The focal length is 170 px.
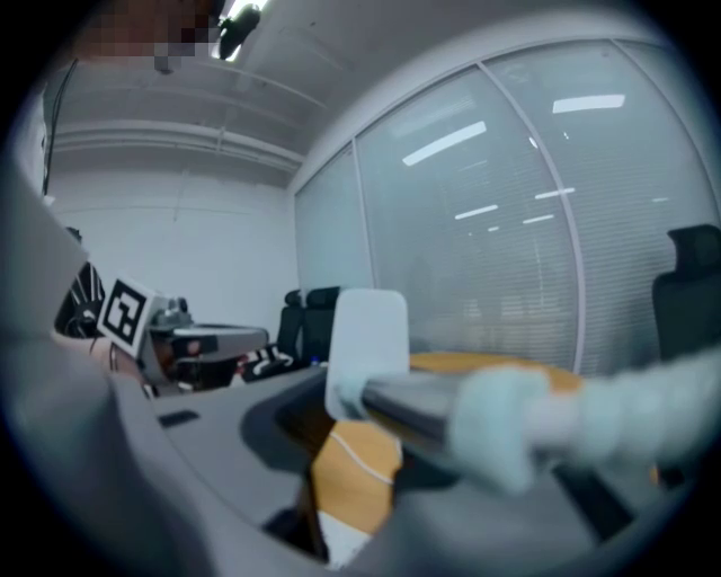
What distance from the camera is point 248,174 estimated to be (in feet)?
5.54

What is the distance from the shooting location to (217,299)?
142.9cm

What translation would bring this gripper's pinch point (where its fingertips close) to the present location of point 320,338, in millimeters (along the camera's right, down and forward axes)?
(-334, 378, 1166)

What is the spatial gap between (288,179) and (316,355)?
2.23 meters

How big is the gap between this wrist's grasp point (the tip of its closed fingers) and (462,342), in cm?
84.1

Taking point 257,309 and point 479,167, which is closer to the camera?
point 479,167

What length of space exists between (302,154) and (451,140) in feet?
6.10

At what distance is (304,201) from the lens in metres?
1.74

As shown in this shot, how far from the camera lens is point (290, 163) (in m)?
1.72

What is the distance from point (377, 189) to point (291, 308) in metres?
1.40

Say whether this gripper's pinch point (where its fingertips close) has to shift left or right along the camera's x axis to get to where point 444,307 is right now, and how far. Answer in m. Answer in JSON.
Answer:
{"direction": "right", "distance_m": 0.415}

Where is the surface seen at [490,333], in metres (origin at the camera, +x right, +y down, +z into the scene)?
(0.578, 0.224, 0.652)

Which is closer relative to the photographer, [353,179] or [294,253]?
[353,179]

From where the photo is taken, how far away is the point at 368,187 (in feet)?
3.60

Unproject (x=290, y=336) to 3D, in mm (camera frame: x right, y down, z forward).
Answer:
(-730, 520, 1556)

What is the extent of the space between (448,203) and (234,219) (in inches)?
82.62

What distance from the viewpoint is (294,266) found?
1.99m

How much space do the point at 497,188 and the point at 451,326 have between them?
691 mm

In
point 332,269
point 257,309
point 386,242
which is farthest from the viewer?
point 257,309

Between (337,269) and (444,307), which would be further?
(337,269)

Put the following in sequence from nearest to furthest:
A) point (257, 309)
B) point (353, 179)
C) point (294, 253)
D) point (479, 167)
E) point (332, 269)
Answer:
1. point (479, 167)
2. point (353, 179)
3. point (332, 269)
4. point (257, 309)
5. point (294, 253)

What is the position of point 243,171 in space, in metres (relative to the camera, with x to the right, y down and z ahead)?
(-1.521, -1.420, 1.646)

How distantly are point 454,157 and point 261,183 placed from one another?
7.274ft

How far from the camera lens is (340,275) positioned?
1362mm

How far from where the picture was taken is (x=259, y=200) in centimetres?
179.4

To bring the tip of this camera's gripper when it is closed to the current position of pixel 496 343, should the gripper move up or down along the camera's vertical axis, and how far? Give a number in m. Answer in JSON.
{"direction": "down", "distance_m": 0.217}

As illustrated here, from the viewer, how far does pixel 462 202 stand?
0.70 meters
